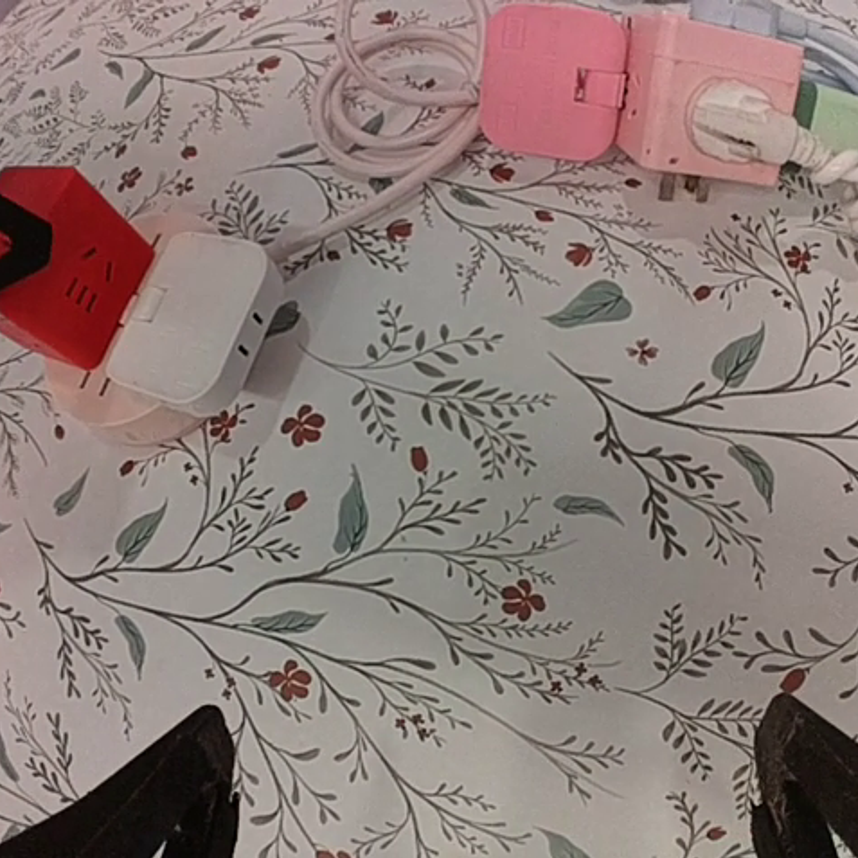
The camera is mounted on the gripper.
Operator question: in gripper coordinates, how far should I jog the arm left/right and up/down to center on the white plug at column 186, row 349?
10.3 cm to the left; 3.1 cm up
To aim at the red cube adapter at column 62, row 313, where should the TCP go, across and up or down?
15.5 cm to the left; 4.8 cm up
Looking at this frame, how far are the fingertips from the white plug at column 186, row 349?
16.4 cm
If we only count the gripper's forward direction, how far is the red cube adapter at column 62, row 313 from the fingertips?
12.3 cm
